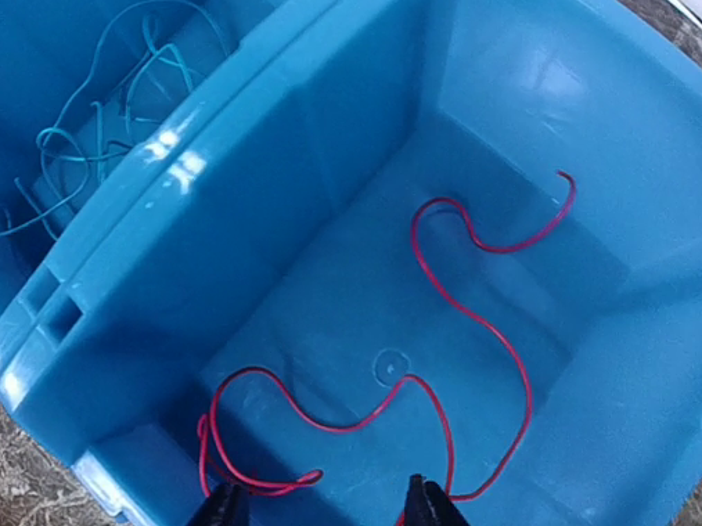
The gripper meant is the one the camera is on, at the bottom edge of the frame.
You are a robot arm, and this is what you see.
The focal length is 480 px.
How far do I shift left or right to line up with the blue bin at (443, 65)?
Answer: right 4.9 cm
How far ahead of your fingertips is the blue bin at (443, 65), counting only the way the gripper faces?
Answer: 14.1 cm
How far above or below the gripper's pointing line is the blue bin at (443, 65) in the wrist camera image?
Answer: up 8.3 cm
